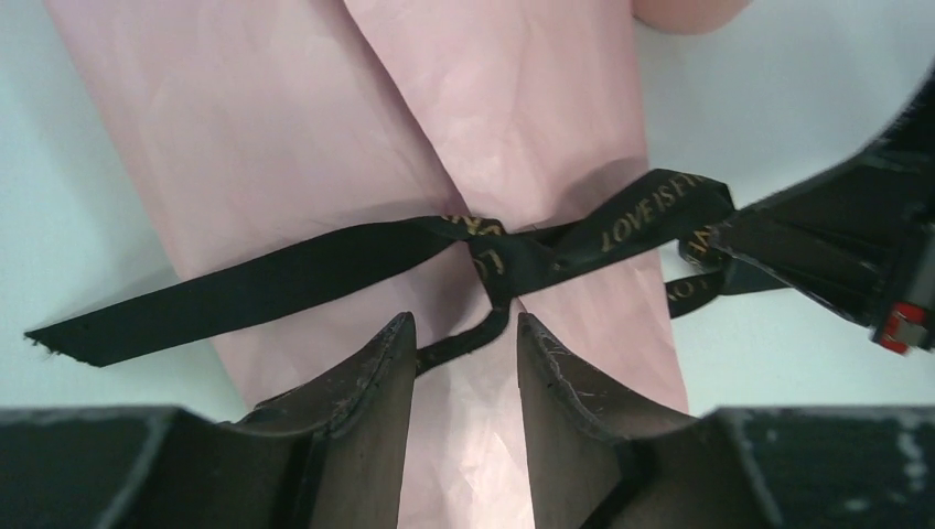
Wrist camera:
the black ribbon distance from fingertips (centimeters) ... 12
